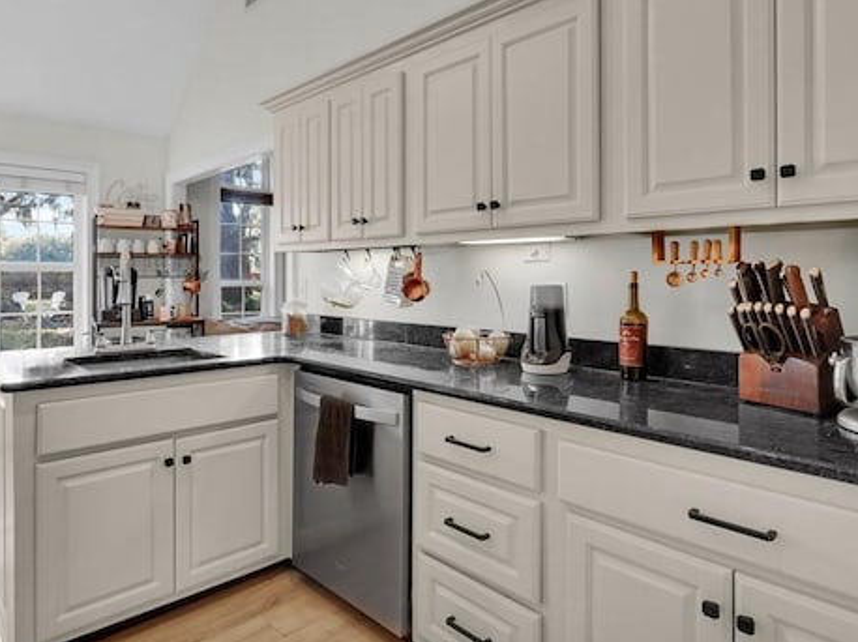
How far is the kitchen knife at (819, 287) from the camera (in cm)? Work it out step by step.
Edge pixels: (813, 267), (823, 307)
True span parallel to the image plane ≈ 10.2 cm
Span in the image = √((823 - 813)² + (307 - 267)²) = 41 px
Focal length ≈ 580 px
Distance from the camera = focal length × true span / span in the image = 580 × 10.2 / 41 = 144.3 cm
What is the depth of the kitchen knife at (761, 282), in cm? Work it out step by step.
Edge pixels: (757, 261), (766, 301)
True span parallel to the image plane ≈ 10.4 cm
Span in the image = √((766 - 757)² + (301 - 261)²) = 41 px
Distance from the camera = focal length × true span / span in the image = 580 × 10.4 / 41 = 147.1 cm
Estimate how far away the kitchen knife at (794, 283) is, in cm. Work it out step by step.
Edge pixels: (789, 264), (801, 307)
True span parallel to the image plane ≈ 11.3 cm
Span in the image = √((801 - 789)² + (307 - 264)²) = 45 px
Distance from the camera = focal length × true span / span in the image = 580 × 11.3 / 45 = 145.6 cm
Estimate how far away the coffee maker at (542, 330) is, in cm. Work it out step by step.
Edge pixels: (546, 284), (546, 376)
True span parallel to the image plane ≈ 32.3 cm
Span in the image = 376 - 284 = 92 px
Distance from the camera = focal length × true span / span in the image = 580 × 32.3 / 92 = 203.6 cm
